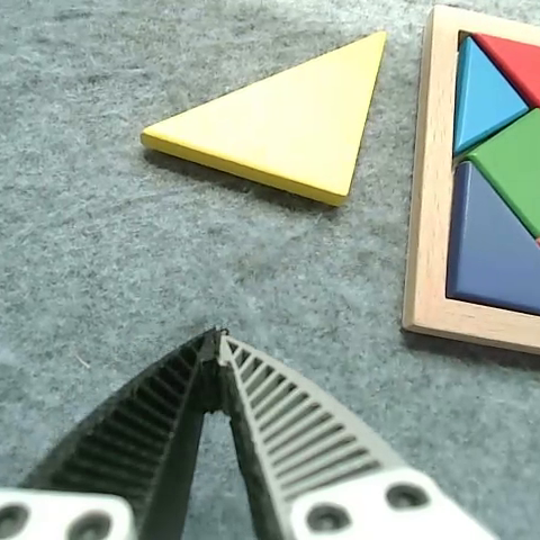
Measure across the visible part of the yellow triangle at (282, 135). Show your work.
True size ≈ 4.2 cm
Edge pixels: (260, 81), (308, 197)
Size in the image = √((308 - 260)² + (197 - 81)²) = 126 px
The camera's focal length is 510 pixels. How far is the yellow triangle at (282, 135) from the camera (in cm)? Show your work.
Distance from the camera = focal length · true size / size in the image = 510 · 4.2 / 126 = 17.0 cm
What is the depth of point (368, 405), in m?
0.152
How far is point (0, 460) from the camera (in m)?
0.137
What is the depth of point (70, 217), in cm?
15.8
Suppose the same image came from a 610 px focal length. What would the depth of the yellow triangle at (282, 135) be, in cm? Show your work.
Distance from the camera = focal length · true size / size in the image = 610 · 4.2 / 126 = 20.3 cm
